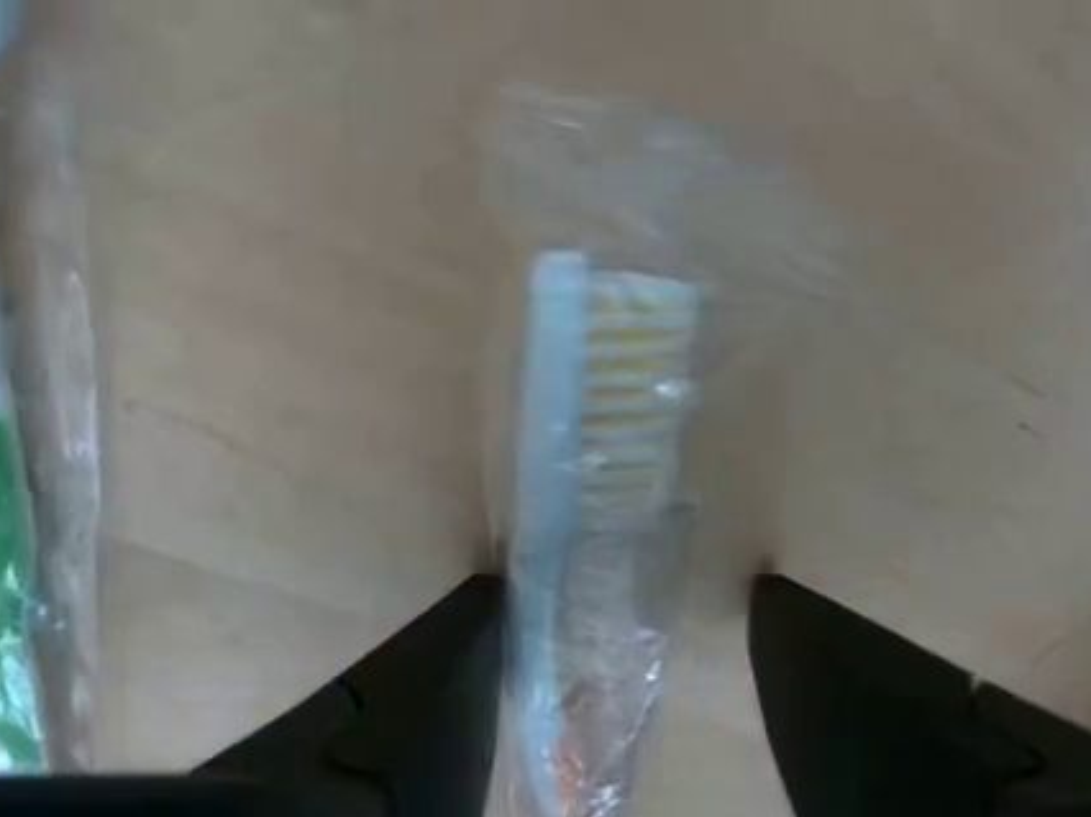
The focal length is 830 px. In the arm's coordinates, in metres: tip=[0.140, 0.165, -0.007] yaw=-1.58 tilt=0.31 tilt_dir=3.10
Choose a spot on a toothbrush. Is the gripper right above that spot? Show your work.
Toothbrush: pixel (559, 539)
Where the gripper would land: (624, 606)
Error right in the image ≈ -0.009 m
Error up in the image ≈ 0.011 m
Image right, in the arm's axes = (cos(yaw), sin(yaw)) = (cos(-1.58), sin(-1.58)) = (-0.009, -1.000)
Image up, in the arm's axes = (-sin(yaw), cos(yaw)) = (1.000, -0.009)
Move = error right × image right + error up × image up = -0.009 × (-0.009, -1.000) + 0.011 × (1.000, -0.009) = (0.011, 0.009) m
Target = tip + move = (0.140, 0.165) + (0.011, 0.009) = (0.151, 0.174) m
Length of the move = √(0.011² + 0.009²) = 0.014 m
Lined up (within 0.02 m)? 0.014 < 0.02, so yes
